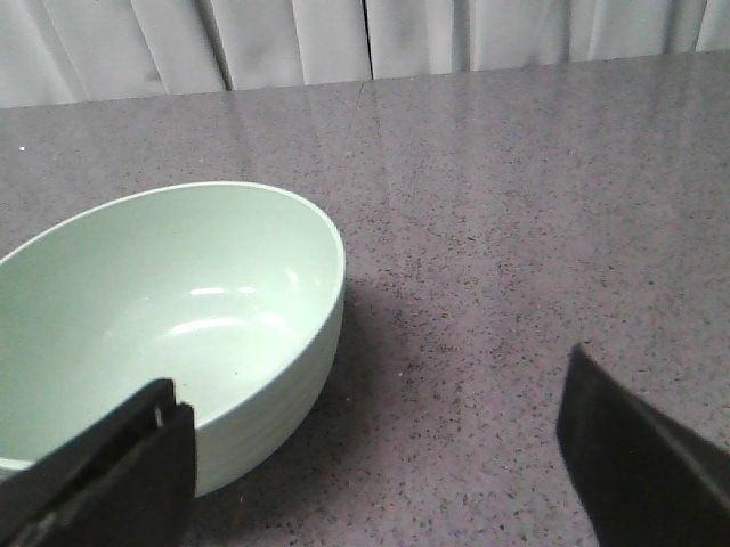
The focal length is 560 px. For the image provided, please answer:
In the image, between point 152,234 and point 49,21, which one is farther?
point 49,21

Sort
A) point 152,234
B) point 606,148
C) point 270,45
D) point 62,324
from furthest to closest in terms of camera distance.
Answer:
point 270,45 → point 606,148 → point 152,234 → point 62,324

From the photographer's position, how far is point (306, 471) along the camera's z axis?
0.30m

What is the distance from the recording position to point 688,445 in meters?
0.08

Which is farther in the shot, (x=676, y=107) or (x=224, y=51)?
(x=224, y=51)

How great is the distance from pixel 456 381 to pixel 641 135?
0.34 meters

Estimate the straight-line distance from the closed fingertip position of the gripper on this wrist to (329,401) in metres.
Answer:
0.22

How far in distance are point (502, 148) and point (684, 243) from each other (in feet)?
0.64

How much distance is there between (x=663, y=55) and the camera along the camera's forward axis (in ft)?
2.21

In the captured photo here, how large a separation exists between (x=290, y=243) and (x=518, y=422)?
16.5 centimetres

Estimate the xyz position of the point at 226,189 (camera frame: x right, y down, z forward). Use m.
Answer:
(-0.084, -0.044, 0.349)

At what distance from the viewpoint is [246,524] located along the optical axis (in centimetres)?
27.7

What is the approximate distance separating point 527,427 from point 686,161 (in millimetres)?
318

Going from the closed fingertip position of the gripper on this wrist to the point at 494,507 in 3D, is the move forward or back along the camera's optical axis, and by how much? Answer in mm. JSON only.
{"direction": "forward", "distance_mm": 152}

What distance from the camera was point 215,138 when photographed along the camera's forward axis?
2.114 ft

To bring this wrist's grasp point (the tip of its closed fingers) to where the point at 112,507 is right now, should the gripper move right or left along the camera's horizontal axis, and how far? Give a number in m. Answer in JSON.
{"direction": "left", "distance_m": 0.040}

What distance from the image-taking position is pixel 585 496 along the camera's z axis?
10.5 centimetres

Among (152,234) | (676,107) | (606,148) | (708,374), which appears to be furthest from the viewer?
(676,107)

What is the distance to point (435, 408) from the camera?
31.7 centimetres

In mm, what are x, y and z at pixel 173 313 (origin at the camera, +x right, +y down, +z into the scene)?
(-123, 35, 370)

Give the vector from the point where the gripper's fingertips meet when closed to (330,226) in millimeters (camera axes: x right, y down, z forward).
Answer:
(-20, -50, 181)

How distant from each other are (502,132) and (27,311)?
0.44m

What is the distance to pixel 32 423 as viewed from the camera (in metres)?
0.29

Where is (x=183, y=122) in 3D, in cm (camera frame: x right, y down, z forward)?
(-21.9, -16.9, 69.2)

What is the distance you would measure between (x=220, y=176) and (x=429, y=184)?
0.701 feet

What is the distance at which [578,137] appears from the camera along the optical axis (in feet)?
1.78

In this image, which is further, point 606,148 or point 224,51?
point 224,51
